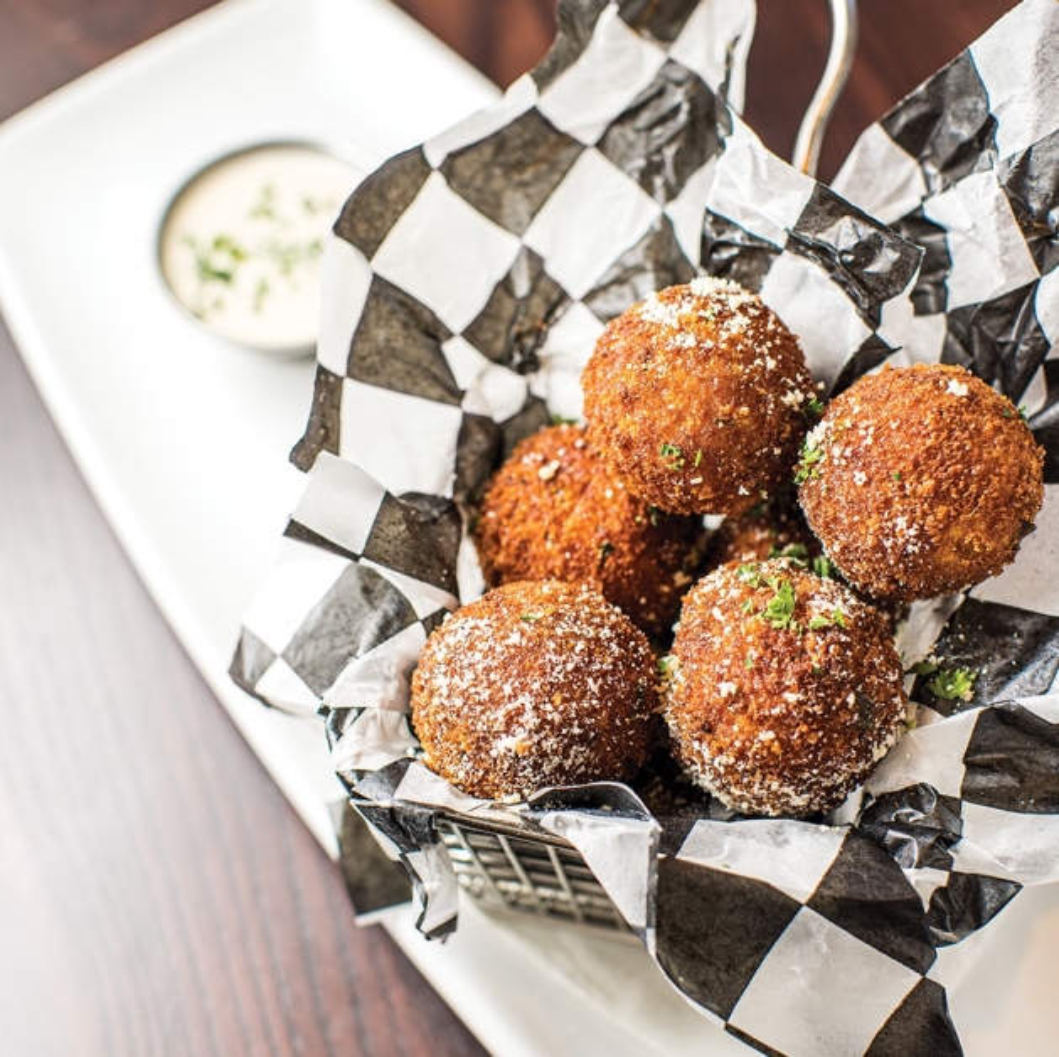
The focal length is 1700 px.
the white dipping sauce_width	52mm
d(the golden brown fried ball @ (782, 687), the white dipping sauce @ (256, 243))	201mm
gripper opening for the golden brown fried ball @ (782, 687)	42mm
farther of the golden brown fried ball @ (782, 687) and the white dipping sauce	the white dipping sauce
